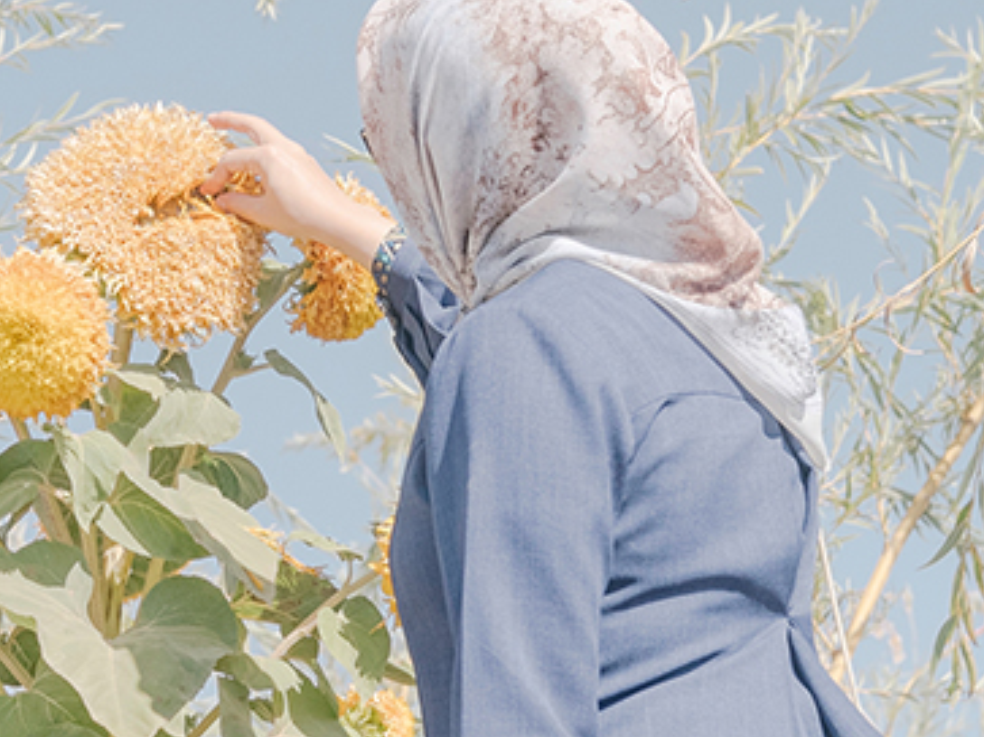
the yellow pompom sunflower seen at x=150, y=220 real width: 0.15 meters
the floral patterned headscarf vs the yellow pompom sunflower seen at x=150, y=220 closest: the floral patterned headscarf
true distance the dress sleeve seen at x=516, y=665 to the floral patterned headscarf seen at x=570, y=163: 0.38 meters
